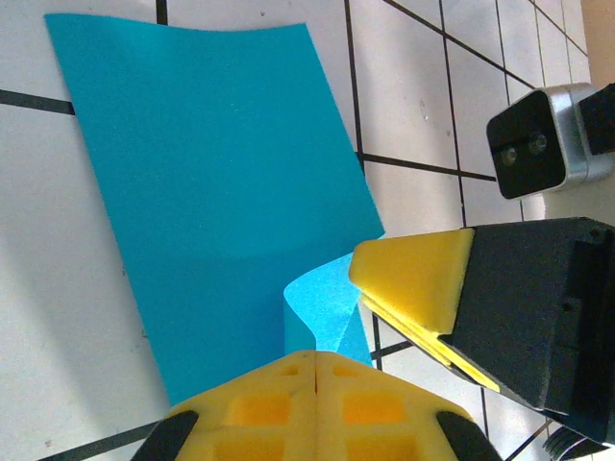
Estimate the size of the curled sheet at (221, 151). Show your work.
Physical size ≈ 12.7 cm
Edges: (180, 29), (286, 345)
Size in the image = √((286 − 180)² + (345 − 29)²) = 333 px
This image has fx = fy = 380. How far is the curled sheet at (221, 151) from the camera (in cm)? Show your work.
Depth = focal length × physical size ÷ size in the image = 380 × 12.7 ÷ 333 = 14.5 cm
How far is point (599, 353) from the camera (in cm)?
10.7
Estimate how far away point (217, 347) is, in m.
0.135
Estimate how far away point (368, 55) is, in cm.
20.8
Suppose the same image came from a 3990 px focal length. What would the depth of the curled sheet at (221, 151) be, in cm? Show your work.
Depth = focal length × physical size ÷ size in the image = 3990 × 12.7 ÷ 333 = 152.2 cm
